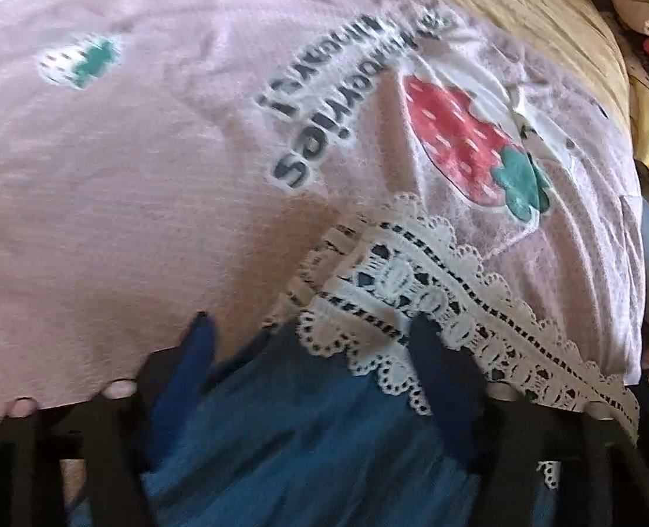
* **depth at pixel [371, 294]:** 12.7 cm.
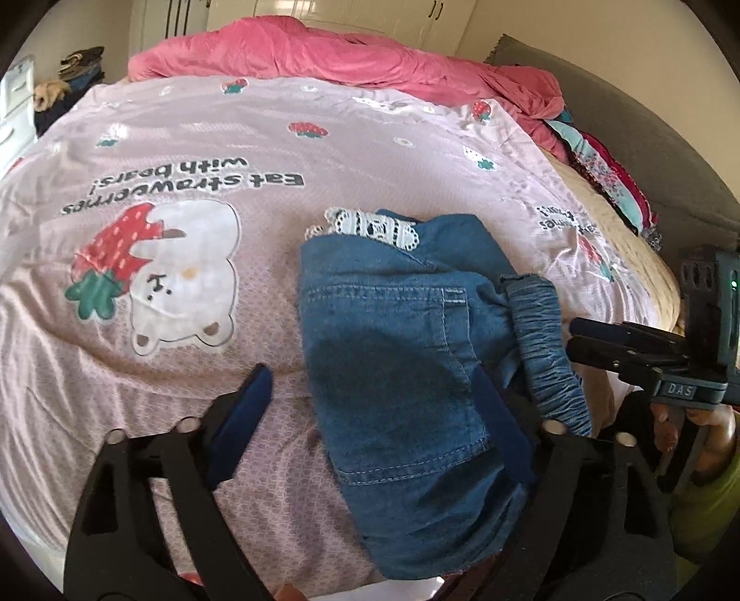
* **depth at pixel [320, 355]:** 13.6 cm.
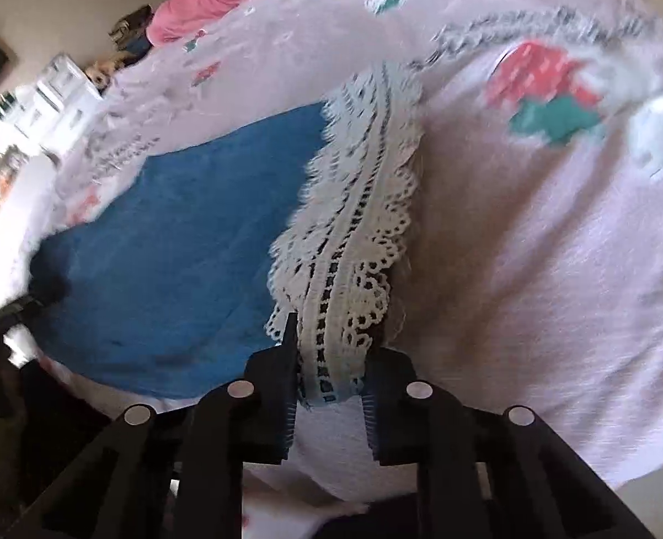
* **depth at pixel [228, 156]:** 26.4 cm.
